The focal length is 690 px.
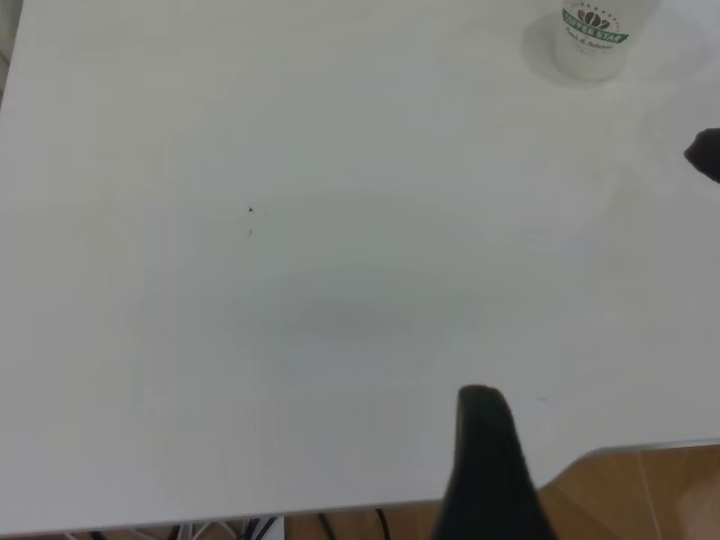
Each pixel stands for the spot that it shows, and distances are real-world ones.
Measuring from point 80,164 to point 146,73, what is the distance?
4.16 inches

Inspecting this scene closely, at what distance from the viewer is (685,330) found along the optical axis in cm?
50.2

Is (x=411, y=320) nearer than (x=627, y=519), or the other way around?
(x=411, y=320)

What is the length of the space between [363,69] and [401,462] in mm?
346

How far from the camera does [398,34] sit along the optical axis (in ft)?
2.071

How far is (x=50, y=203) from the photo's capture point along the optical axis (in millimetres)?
558

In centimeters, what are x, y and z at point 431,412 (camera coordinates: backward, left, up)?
(-11.4, -1.0, -2.2)

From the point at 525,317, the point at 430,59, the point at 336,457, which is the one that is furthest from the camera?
the point at 430,59

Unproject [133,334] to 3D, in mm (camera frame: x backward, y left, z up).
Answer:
(-507, 171, -41)

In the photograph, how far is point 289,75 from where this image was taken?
0.612 m

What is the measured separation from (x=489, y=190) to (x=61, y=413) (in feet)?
1.180

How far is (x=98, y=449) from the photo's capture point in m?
0.471

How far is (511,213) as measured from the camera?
547 millimetres

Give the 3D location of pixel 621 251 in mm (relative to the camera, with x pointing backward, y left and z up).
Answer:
(-530, -194, 21)

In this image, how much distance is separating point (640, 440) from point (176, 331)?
334 millimetres

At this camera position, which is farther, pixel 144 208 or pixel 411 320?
pixel 144 208

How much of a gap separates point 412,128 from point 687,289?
0.823 feet

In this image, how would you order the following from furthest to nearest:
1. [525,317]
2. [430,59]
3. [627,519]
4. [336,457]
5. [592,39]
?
[627,519] → [430,59] → [592,39] → [525,317] → [336,457]

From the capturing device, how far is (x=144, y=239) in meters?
0.542

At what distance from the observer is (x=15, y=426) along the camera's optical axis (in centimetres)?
47.9

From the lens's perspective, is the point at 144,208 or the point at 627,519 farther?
the point at 627,519

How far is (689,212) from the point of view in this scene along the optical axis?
0.544 metres

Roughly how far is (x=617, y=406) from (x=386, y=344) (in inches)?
6.48
